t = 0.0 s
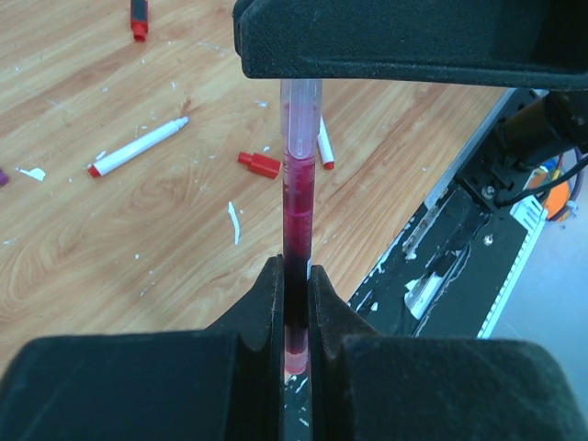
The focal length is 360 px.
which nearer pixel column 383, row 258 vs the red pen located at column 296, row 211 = the red pen located at column 296, row 211
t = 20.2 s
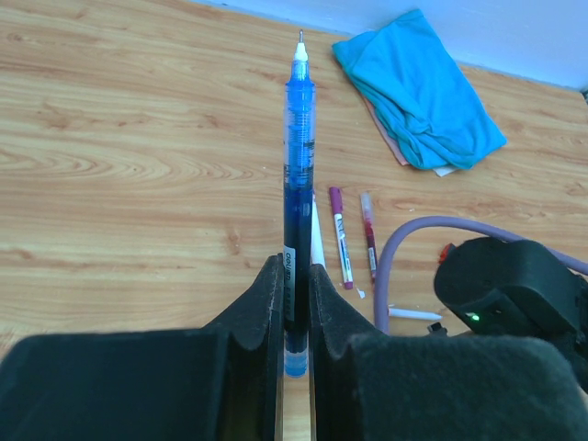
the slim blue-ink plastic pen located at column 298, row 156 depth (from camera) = 10.9 centimeters
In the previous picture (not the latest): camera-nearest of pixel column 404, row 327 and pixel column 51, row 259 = pixel column 51, row 259
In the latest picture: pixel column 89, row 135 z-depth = 43.3 centimeters
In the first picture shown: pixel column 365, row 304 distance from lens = 30.0 centimeters
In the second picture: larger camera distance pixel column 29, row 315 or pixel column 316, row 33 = pixel column 316, row 33
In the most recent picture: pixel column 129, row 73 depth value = 48.8 centimeters
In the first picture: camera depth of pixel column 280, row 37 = 7.3 centimeters
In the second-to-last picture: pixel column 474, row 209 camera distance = 37.1 centimeters
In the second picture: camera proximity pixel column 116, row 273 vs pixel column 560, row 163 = pixel column 116, row 273
